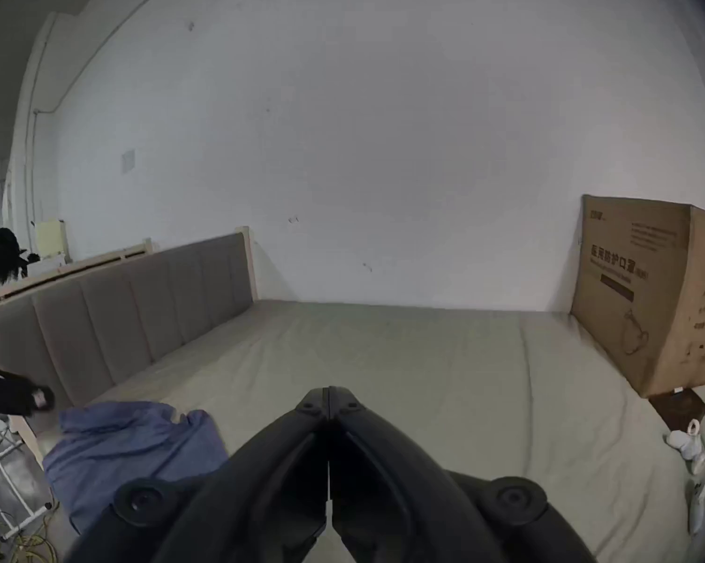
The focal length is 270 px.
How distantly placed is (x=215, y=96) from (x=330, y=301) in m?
1.27

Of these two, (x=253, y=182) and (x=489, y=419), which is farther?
(x=253, y=182)

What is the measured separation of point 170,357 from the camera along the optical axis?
74.7 centimetres

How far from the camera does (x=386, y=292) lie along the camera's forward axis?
1148 millimetres

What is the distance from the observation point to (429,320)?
97.8cm

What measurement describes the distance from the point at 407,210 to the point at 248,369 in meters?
0.82

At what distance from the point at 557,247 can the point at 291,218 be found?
3.842 feet

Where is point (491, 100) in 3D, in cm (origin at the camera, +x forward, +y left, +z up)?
(79.9, -56.3, 69.7)

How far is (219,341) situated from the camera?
873mm

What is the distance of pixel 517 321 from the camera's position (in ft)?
2.97

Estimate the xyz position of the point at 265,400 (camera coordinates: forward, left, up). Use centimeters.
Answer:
(57.8, 20.6, -28.9)

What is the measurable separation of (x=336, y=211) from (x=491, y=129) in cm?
73.1

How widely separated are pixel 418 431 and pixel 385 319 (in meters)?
0.56

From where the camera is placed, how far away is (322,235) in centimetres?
115.6

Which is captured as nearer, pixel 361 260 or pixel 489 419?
pixel 489 419

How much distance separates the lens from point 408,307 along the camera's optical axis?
3.631ft

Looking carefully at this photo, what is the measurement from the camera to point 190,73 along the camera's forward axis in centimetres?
106.3

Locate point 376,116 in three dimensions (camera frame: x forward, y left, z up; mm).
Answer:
(943, -112, 665)

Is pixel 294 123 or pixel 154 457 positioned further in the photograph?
pixel 294 123

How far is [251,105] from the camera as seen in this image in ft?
3.45

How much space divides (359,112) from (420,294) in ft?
2.65

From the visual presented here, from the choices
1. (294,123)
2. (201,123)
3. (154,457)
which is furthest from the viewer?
(201,123)

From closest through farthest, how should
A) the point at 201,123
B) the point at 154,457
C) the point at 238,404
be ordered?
the point at 154,457 < the point at 238,404 < the point at 201,123
